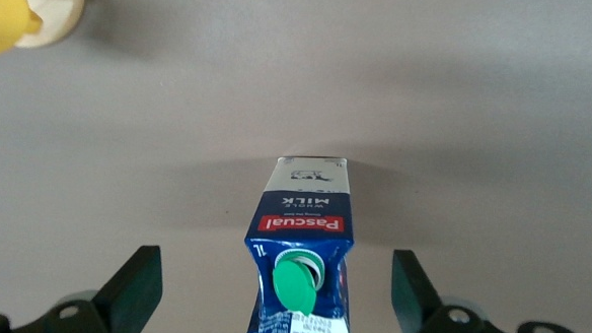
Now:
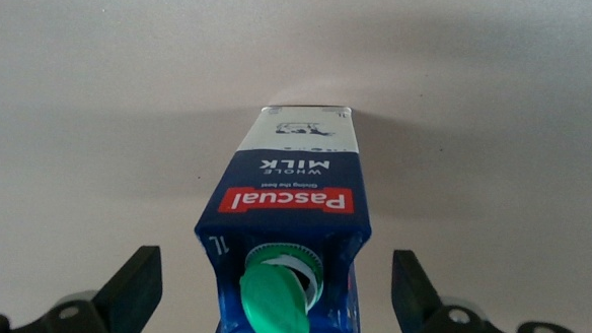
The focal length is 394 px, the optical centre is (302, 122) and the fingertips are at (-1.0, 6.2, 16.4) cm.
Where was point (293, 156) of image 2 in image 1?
[304, 195]
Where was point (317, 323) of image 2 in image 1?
[320, 301]
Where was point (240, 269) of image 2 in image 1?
[272, 266]
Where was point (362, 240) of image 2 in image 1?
[348, 247]
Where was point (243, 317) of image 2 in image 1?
[274, 295]
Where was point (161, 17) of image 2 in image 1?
[204, 88]
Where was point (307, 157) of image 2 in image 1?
[314, 196]
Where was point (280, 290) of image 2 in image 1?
[298, 276]
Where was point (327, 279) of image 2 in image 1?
[327, 273]
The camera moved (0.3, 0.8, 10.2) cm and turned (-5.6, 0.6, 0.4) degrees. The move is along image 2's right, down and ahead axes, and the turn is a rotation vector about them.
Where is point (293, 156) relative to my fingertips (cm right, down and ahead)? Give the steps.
In image 1: (304, 195)
Lens distortion: small
Corrected for the turn = (304, 195) rotated by (5.6, -0.6, -0.4) degrees = (300, 156)
Disparity in x = 300 - 293 = 7 px, too small to triangulate
Depth ~ 21.7 cm
Right of the camera = (x - centre x) * depth / focal length = (293 - 302) * 21.7 / 394 = -0.5 cm
Down from the camera = (y - centre y) * depth / focal length = (156 - 122) * 21.7 / 394 = 1.9 cm
Offset = (right, down, depth) - fingertips = (-0.5, 1.9, 21.7) - (-1.0, 6.2, 16.4) = (0.5, -4.3, 5.3) cm
Would the fingertips close on that exact spot? no
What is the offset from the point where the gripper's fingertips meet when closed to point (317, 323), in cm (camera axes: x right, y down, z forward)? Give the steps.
In image 1: (320, 301)
Lens distortion: small
Corrected for the turn = (320, 301) rotated by (5.6, -0.6, -0.4) degrees = (316, 256)
Disparity in y = 256 - 323 = -67 px
Pixels from centre = 256 - 122 = 134 px
Depth = (focal length * move down - pixels from centre * move ahead) / disparity = (394 * 0.8 - 134 * 10.2) / (-67) = (315.2 - 1366.8) / (-67) = -1051.6 / (-67) = 15.7 cm
Right of the camera = (x - centre x) * depth / focal length = (317 - 302) * 15.7 / 394 = 0.6 cm
Down from the camera = (y - centre y) * depth / focal length = (323 - 122) * 15.7 / 394 = 8.0 cm
Offset = (right, down, depth) - fingertips = (0.6, 8.0, 15.7) - (-1.0, 6.2, 16.4) = (1.6, 1.8, -0.7) cm
Would the fingertips close on that exact spot? no
